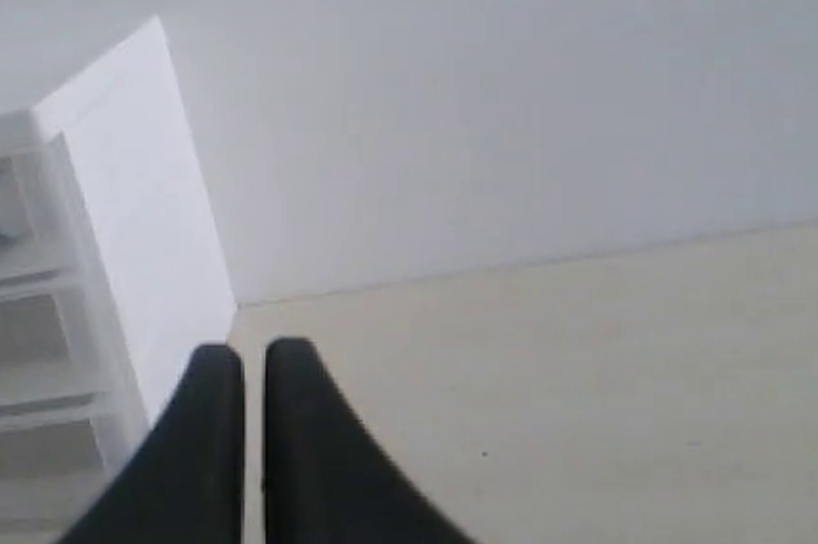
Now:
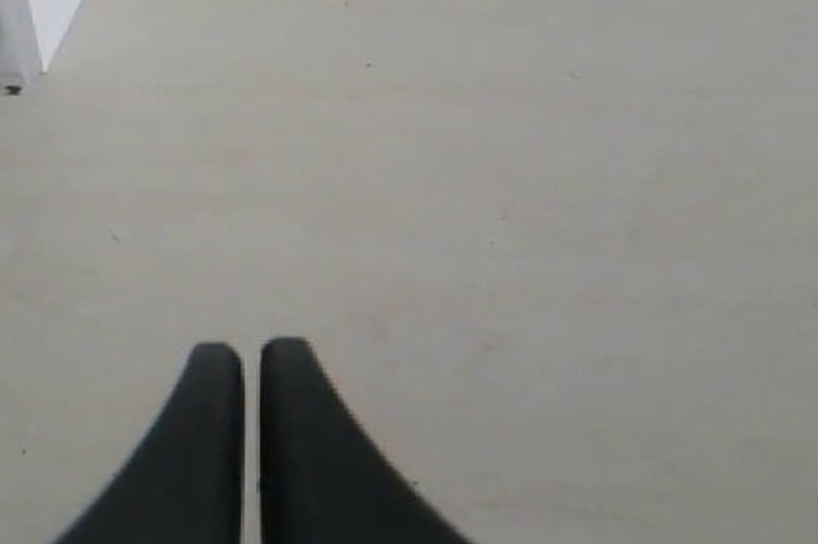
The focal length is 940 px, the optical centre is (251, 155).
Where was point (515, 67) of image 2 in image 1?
[633, 437]
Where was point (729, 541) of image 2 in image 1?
out of view
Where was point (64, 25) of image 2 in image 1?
hidden
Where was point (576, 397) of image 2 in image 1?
out of view
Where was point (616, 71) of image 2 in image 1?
[738, 429]
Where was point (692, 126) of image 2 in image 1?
out of view
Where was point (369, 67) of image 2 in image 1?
[486, 454]
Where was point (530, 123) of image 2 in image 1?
[663, 499]
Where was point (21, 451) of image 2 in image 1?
out of view
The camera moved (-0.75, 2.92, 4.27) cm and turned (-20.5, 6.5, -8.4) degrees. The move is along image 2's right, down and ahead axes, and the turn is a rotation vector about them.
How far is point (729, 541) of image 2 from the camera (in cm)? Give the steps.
Match in image 1: out of view, so can't triangulate
Estimated depth ≈ 27.4 cm
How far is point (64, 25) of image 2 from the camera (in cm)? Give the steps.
Match in image 1: hidden, so can't triangulate
Estimated depth ≈ 52.3 cm
